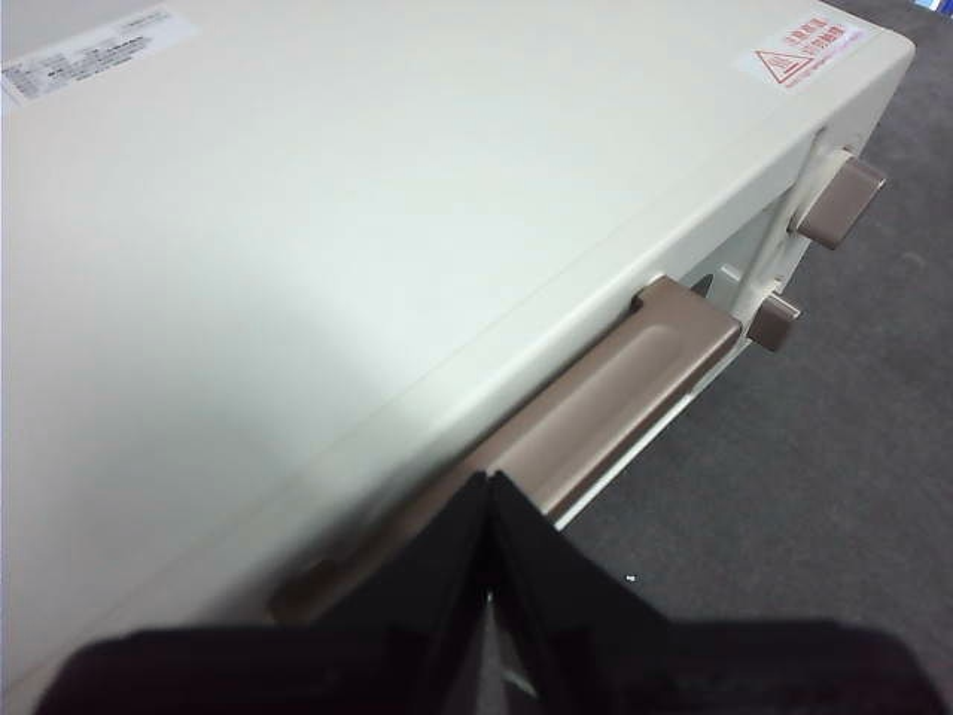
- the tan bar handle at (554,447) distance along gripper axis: 3.8cm.
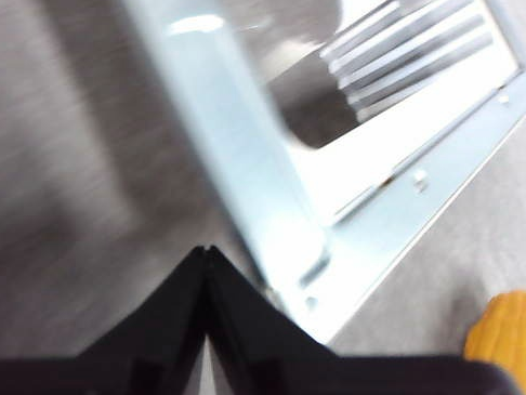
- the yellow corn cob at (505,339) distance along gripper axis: 7.6cm.
